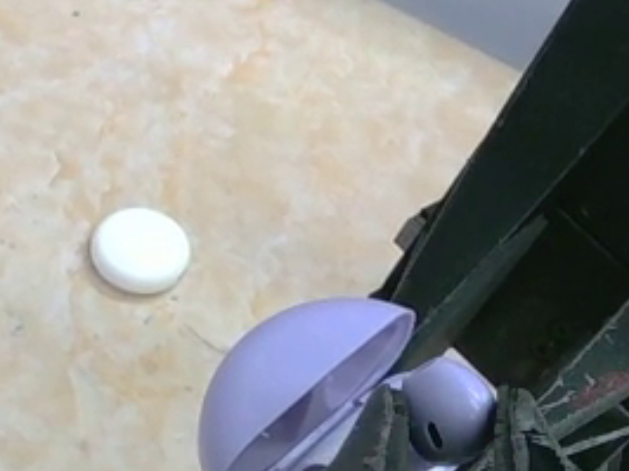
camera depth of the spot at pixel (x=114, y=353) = 46.9 centimeters
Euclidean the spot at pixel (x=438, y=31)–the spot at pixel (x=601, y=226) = 55.3 centimeters
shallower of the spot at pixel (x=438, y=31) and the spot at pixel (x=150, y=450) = the spot at pixel (x=150, y=450)
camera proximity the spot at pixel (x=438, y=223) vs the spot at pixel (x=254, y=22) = the spot at pixel (x=438, y=223)
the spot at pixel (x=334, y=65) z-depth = 66.1 centimeters
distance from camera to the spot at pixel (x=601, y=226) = 19.8 centimeters
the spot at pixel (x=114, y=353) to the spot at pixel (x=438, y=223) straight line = 31.8 centimeters
